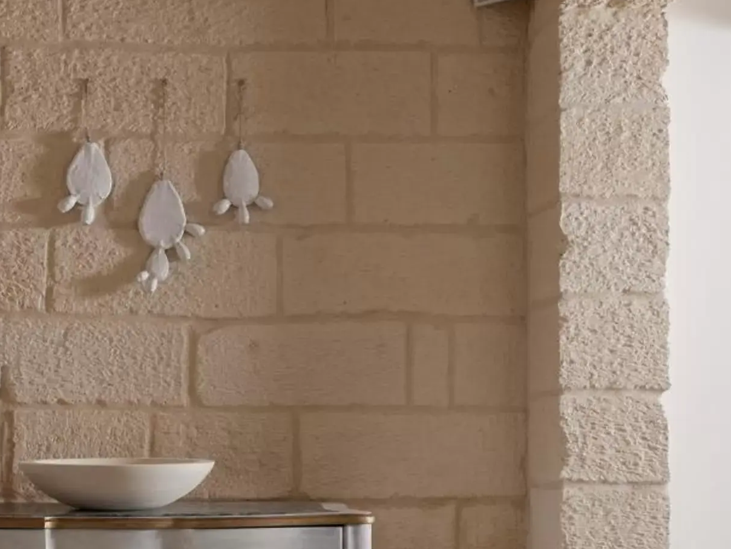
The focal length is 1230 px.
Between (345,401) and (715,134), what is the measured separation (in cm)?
117

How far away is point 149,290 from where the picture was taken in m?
3.21

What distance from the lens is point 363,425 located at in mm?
3276

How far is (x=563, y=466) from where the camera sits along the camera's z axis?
3.12 meters

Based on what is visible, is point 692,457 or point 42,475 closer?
point 42,475

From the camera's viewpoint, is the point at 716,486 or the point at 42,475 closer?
the point at 42,475

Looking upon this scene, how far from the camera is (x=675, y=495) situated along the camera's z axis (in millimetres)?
3290

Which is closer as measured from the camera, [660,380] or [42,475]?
[42,475]

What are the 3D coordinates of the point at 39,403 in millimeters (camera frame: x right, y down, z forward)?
(-843, 331, 3106)

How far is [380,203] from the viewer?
11.0ft

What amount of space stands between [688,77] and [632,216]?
0.43 metres

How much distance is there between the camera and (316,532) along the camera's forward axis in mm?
2732

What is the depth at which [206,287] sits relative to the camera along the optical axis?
128 inches

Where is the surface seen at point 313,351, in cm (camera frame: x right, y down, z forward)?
(-14, 20, 328)

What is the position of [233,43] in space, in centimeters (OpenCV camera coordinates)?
(-35, -61, 332)

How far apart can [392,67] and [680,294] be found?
3.12 feet

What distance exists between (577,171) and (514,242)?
284 millimetres

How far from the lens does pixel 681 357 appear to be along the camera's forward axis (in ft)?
10.9

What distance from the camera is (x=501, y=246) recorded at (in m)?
3.41

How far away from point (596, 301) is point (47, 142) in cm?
146

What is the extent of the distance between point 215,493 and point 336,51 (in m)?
1.21
